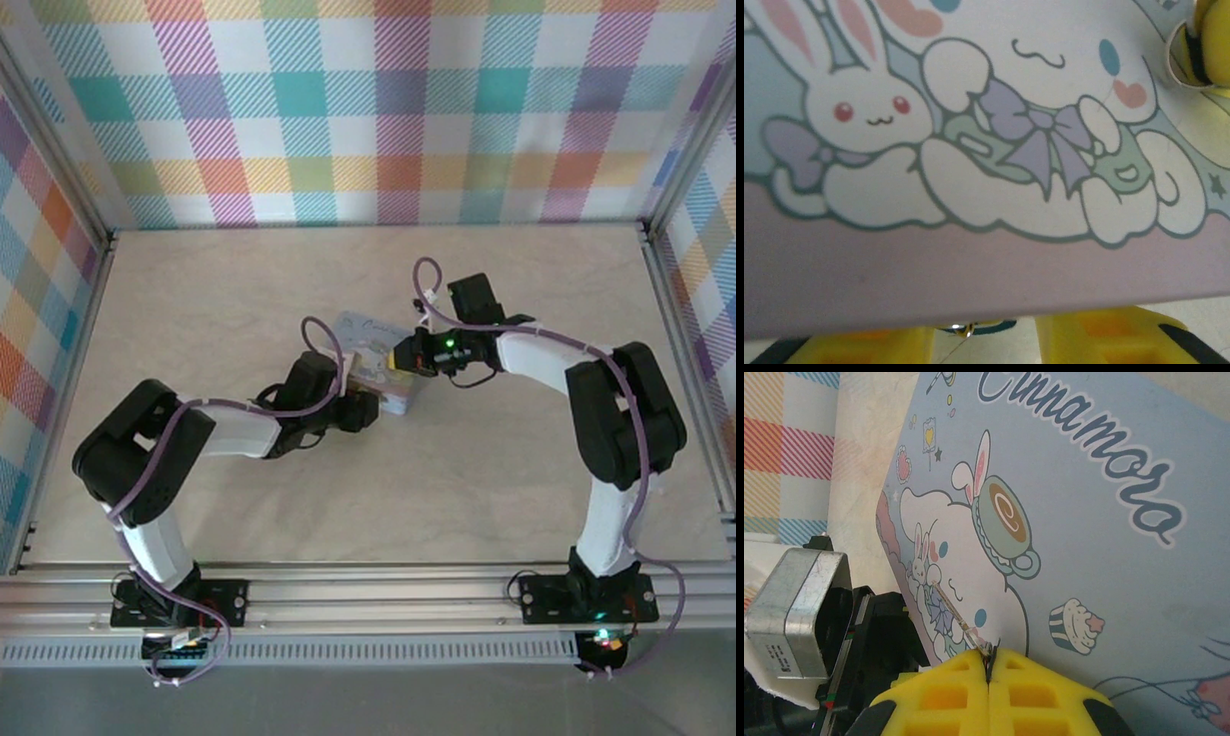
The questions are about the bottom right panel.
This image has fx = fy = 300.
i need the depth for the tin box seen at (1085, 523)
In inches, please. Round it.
3 inches
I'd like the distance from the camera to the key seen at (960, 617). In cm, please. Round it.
12 centimeters
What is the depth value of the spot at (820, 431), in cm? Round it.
57 centimeters
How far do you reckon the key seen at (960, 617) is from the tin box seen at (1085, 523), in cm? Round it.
6 centimeters
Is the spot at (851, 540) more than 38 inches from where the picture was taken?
No
